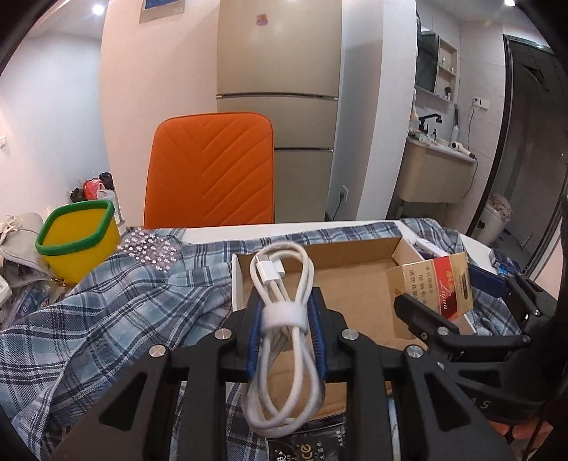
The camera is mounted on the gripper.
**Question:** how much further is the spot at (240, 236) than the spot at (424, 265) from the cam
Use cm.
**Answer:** ~21 centimeters

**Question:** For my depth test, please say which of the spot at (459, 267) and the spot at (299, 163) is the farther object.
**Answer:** the spot at (299, 163)

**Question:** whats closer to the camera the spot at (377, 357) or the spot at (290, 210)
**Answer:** the spot at (377, 357)

